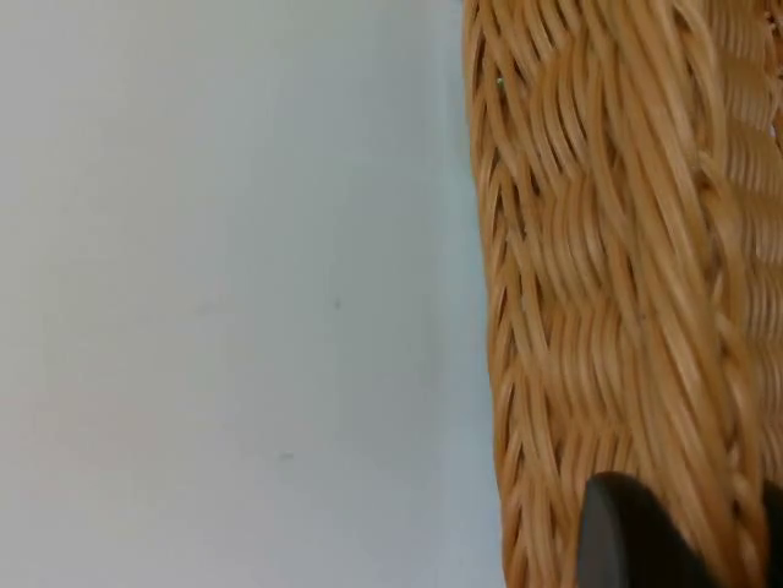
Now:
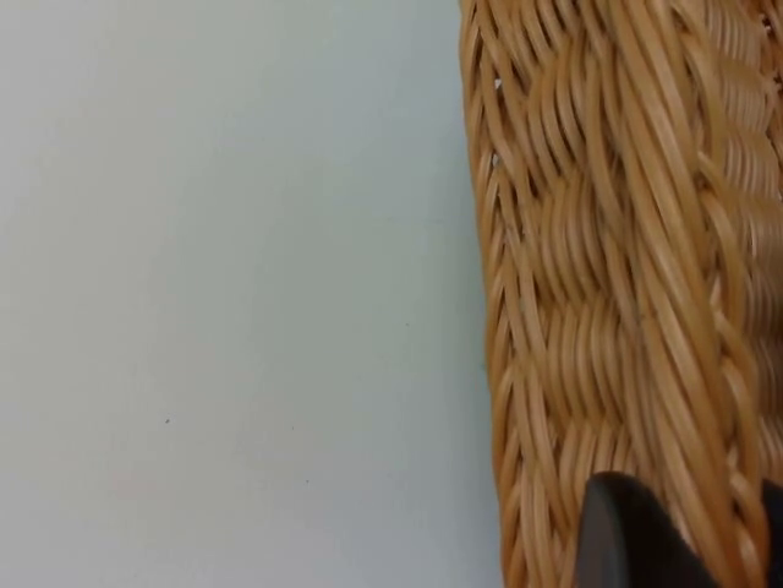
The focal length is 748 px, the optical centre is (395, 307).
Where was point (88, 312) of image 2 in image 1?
out of view
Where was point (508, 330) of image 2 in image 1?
moved
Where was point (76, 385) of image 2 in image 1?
out of view
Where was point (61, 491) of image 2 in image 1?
out of view
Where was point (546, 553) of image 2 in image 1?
moved
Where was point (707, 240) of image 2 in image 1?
moved
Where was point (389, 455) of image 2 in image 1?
out of view
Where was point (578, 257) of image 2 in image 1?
moved
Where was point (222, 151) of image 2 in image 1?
out of view
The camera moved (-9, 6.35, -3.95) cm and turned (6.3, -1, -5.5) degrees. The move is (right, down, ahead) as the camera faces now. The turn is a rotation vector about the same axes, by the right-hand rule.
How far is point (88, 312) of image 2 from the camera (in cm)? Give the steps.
Match in image 1: out of view, so can't triangulate
Depth ≈ 24.5 cm
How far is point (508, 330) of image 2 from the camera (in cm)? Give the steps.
Match in image 1: it moved, so can't triangulate
Depth ≈ 16.9 cm
